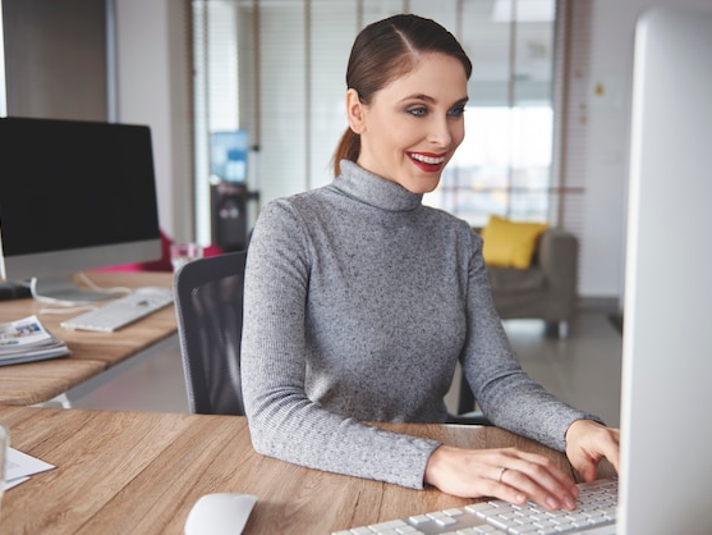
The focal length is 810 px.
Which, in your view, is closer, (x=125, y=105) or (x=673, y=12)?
(x=673, y=12)

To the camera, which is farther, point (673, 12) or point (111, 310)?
point (111, 310)

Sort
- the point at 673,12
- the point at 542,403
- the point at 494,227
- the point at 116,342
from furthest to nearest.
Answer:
1. the point at 494,227
2. the point at 116,342
3. the point at 542,403
4. the point at 673,12

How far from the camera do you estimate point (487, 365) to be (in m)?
1.41

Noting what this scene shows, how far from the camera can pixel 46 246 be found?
2228 mm

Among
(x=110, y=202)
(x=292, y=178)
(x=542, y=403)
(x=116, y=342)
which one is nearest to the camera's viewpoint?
(x=542, y=403)

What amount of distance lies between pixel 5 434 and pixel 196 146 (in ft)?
20.1

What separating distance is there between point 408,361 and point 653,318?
0.86 metres

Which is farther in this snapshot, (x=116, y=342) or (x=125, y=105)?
(x=125, y=105)

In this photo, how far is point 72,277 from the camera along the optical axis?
2.70 m

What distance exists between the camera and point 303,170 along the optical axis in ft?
22.5

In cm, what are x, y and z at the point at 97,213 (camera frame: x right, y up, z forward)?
(-77, 16, 241)

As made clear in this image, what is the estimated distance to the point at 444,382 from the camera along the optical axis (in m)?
1.46

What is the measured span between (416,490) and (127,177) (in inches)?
71.8

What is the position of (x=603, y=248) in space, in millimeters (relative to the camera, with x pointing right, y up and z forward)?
(1966, 147, 6363)

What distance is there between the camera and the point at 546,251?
5358mm

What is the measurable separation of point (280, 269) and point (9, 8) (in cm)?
390

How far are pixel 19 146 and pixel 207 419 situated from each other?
49.0 inches

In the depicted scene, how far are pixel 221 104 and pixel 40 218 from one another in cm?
472

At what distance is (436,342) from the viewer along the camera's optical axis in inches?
55.4

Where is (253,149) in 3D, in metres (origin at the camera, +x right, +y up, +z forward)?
(-0.86, 0.99, 6.77)

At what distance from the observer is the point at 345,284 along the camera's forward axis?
1368 millimetres

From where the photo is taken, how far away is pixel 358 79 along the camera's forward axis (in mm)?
1424
